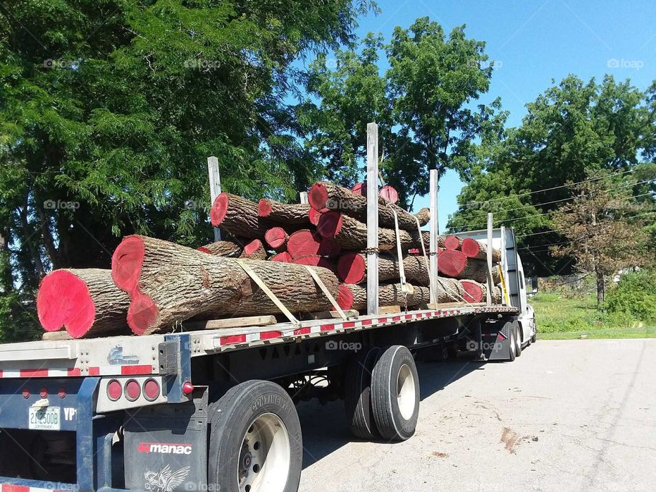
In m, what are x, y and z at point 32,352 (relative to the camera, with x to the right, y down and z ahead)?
(-1.84, 0.66, 3.46)

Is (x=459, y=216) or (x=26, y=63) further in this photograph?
(x=459, y=216)

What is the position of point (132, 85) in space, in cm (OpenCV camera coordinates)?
(-350, -287, 998)

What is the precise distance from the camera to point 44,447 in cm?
421

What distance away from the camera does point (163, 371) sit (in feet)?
10.3

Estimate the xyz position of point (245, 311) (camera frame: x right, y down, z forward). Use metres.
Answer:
(-0.71, 0.56, 4.77)

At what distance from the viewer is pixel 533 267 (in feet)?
160

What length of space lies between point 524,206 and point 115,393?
151 ft

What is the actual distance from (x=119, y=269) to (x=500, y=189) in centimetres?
4733

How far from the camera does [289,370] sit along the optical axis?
4759mm

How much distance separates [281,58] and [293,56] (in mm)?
333

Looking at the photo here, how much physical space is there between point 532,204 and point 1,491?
159ft

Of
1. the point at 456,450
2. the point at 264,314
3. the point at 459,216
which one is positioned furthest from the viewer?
the point at 459,216

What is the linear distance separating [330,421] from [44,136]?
6.61 m

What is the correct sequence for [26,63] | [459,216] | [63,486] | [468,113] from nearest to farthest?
[63,486], [26,63], [468,113], [459,216]

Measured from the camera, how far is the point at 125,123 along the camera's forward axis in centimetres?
911

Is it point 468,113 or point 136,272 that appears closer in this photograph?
point 136,272

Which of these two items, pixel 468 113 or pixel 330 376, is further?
pixel 468 113

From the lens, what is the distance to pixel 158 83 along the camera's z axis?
34.6ft

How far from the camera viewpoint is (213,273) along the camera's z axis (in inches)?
167

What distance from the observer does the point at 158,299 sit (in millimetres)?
3975

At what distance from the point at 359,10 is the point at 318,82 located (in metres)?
2.24

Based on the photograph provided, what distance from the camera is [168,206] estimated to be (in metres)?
10.3
